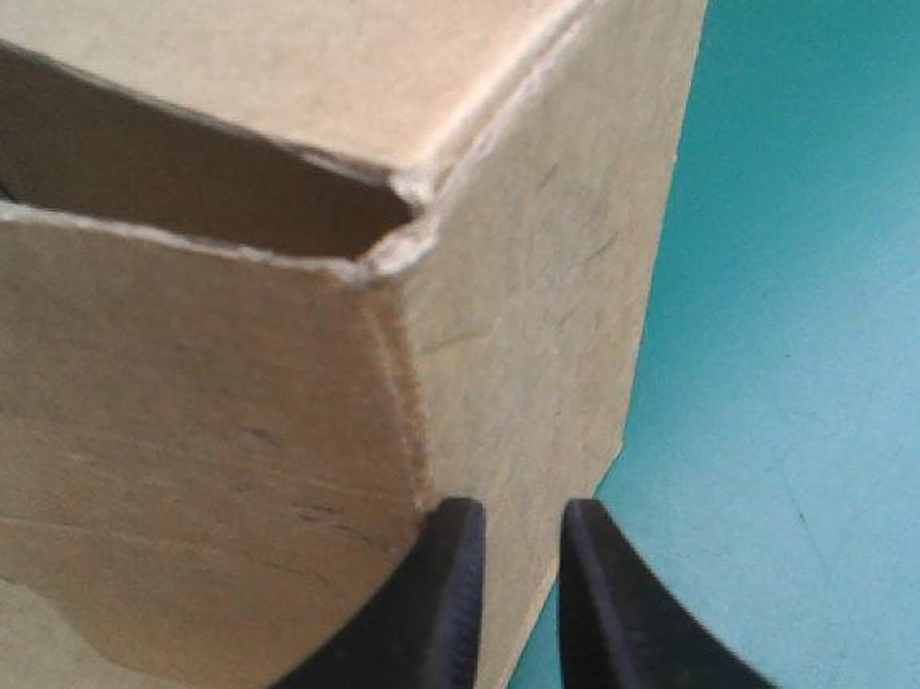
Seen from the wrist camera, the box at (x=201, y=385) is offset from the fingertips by 4 centimeters to the left.
